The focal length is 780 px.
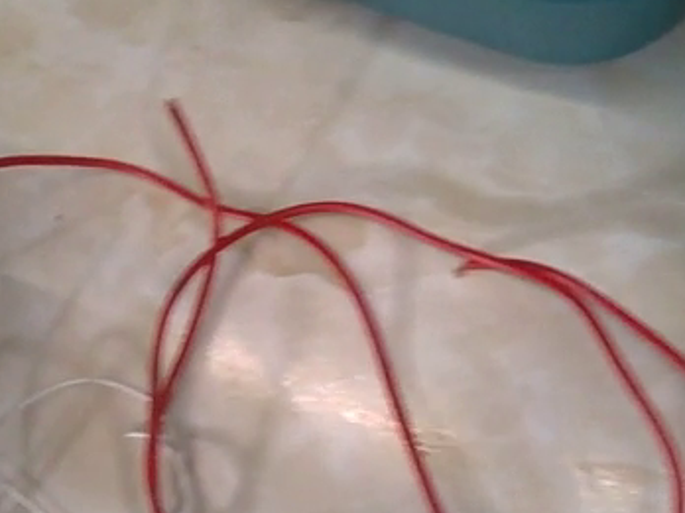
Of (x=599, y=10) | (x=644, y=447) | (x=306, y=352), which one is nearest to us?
(x=599, y=10)

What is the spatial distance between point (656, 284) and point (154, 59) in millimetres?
177

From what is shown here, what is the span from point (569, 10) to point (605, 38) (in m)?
0.02

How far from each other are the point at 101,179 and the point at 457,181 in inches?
4.69

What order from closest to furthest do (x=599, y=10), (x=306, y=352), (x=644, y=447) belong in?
(x=599, y=10) < (x=644, y=447) < (x=306, y=352)

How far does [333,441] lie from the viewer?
0.23 metres

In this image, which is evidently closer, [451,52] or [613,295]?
[613,295]

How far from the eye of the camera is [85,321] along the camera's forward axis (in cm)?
25.3

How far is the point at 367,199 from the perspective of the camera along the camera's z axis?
0.24 meters

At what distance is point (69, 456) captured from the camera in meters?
0.24

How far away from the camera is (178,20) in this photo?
27.0cm

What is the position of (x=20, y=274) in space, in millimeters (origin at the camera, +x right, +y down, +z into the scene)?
(-110, 6, 261)

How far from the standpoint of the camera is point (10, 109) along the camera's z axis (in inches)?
10.86

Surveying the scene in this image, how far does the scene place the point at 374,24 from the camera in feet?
0.84

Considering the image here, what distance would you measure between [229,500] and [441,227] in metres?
0.10

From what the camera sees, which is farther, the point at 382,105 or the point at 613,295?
the point at 382,105

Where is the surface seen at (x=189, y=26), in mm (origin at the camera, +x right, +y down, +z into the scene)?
(-52, -78, 268)

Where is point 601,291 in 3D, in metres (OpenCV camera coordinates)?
(0.074, 0.010, 0.223)

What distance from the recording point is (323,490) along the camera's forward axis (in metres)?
0.23

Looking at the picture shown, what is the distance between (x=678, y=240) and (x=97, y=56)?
199 millimetres

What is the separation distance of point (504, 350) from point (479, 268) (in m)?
0.03

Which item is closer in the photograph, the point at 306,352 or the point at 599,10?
the point at 599,10

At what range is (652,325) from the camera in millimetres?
219
